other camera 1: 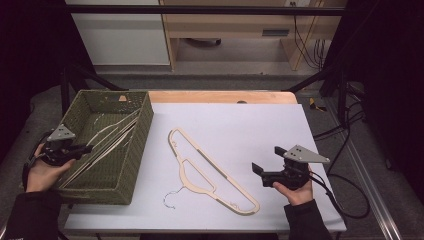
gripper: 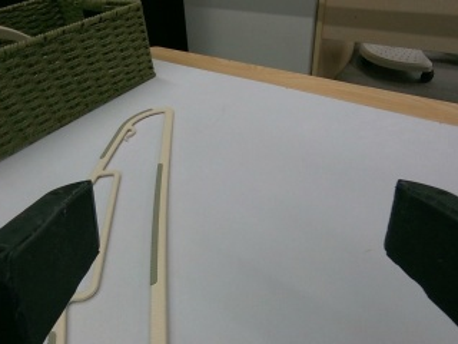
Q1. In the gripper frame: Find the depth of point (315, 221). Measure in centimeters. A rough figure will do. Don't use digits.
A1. twenty-eight centimetres

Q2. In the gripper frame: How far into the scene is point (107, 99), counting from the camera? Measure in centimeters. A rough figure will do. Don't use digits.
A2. forty-eight centimetres

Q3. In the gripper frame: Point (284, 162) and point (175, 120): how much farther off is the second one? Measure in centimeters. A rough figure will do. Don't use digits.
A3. eight centimetres

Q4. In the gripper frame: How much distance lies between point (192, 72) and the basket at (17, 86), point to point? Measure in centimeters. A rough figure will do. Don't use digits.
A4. twenty-seven centimetres

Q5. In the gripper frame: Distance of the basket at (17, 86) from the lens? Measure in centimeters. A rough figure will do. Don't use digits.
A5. thirty-seven centimetres

